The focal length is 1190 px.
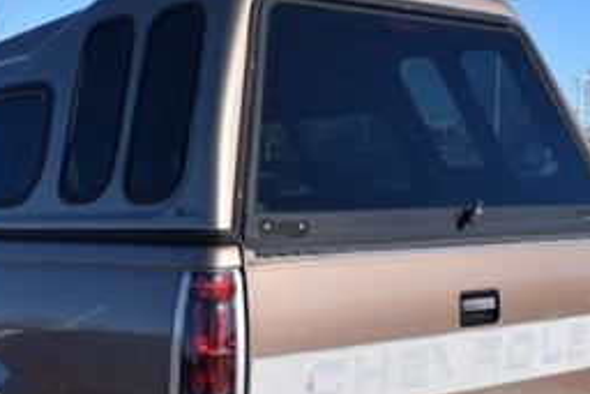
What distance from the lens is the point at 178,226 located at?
3.13m

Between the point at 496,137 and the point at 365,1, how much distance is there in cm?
74

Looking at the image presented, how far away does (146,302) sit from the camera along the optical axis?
3098mm

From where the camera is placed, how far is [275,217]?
320 cm

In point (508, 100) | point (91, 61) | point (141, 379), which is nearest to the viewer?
point (141, 379)

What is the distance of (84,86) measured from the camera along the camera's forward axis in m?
3.67

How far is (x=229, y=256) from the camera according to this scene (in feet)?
9.97

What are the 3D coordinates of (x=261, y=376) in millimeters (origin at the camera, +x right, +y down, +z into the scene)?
(-85, 462, 3047)

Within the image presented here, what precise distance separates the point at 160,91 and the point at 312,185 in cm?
51

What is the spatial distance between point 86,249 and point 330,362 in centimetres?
77

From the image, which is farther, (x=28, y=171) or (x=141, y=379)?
(x=28, y=171)

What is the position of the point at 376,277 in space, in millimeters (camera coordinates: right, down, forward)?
(227, 227, 3372)

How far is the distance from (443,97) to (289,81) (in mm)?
806

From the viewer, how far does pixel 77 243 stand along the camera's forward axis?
3413 millimetres

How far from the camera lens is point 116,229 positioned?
331 cm

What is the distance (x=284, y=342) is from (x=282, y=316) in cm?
7

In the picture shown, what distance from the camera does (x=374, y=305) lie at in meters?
3.35

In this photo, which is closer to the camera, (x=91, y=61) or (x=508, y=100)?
(x=91, y=61)

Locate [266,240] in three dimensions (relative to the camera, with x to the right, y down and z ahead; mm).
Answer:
(-77, 115, 3144)

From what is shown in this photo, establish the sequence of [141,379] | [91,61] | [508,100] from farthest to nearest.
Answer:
[508,100] > [91,61] > [141,379]

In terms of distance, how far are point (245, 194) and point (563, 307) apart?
135 centimetres

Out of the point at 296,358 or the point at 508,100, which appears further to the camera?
the point at 508,100

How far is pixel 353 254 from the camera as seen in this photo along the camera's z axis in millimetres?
3353
